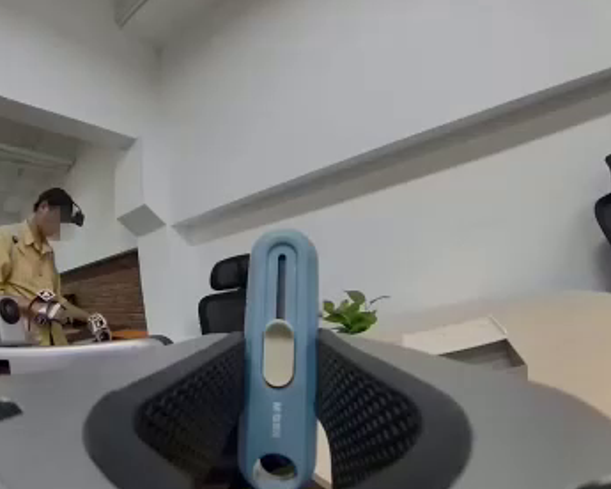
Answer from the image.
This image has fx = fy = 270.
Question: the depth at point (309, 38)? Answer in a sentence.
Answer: The z-distance from the camera to point (309, 38) is 1.23 metres.

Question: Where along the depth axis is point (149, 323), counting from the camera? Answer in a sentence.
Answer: The z-distance from the camera to point (149, 323) is 1.80 metres.

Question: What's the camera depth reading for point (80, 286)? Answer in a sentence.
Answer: Seen from the camera, point (80, 286) lies at a depth of 2.81 metres.

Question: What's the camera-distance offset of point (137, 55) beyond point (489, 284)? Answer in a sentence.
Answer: From the camera, point (137, 55) is more distant than point (489, 284) by 0.51 metres.

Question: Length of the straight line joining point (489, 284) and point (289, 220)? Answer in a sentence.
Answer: As the crow flies, point (489, 284) to point (289, 220) is 1.04 metres.

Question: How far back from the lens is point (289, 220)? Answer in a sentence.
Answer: Relative to the camera, point (289, 220) sits at a depth of 1.49 metres.

